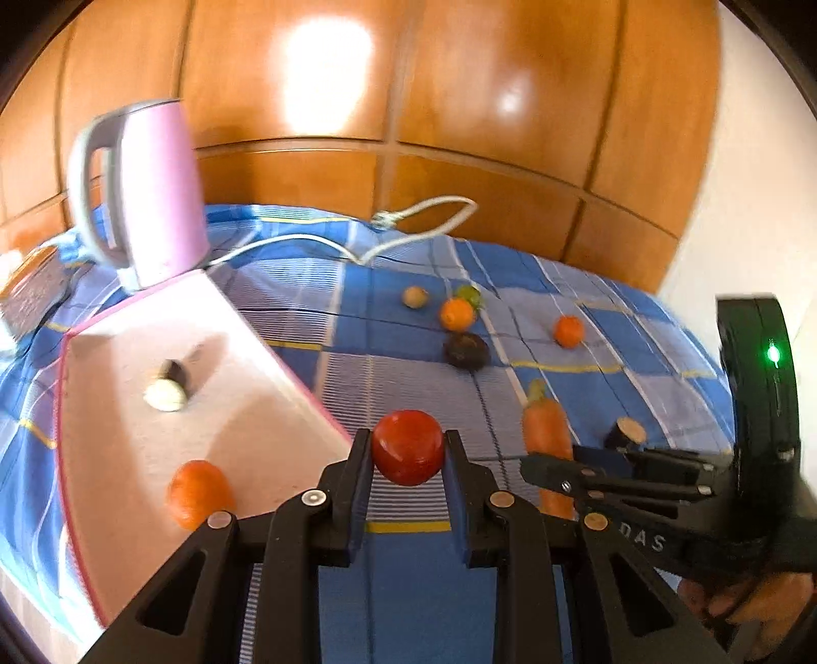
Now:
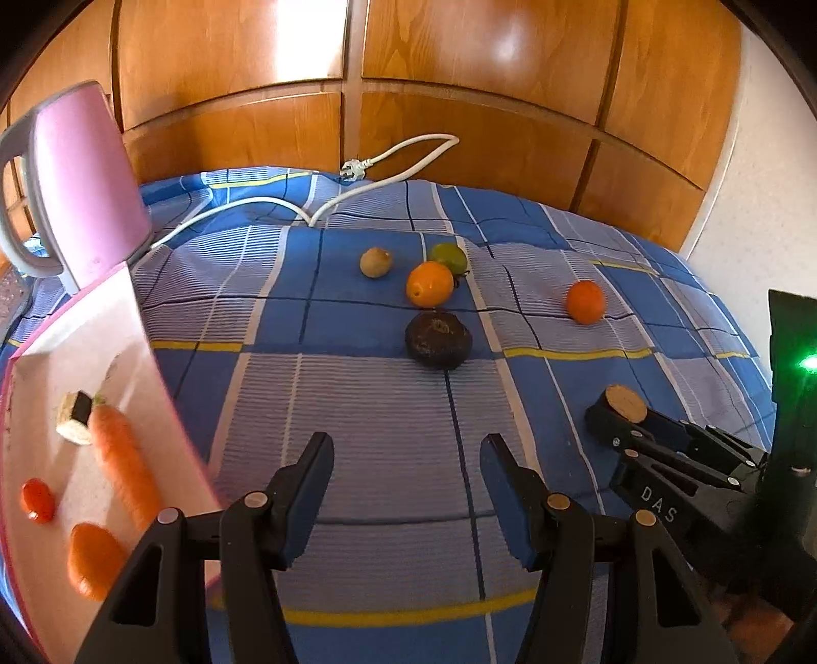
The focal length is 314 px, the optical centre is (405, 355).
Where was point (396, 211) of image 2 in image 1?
[422, 258]
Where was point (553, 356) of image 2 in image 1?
[546, 368]
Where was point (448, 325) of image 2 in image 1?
[474, 341]
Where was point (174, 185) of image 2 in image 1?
[225, 211]
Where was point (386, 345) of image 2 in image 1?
[430, 353]
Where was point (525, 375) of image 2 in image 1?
[527, 379]
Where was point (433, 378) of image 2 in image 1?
[464, 377]
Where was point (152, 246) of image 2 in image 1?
[212, 263]
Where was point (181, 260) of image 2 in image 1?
[248, 277]
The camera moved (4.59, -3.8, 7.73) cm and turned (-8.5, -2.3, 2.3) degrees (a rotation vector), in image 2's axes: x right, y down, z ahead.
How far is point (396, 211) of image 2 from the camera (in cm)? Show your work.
Match in image 1: (422, 258)
Lens distortion: too large to triangulate
Estimated depth ≈ 34.1 cm
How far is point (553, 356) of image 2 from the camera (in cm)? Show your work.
Match in image 1: (546, 368)
Lens distortion: too large to triangulate
Estimated depth ≈ 21.8 cm
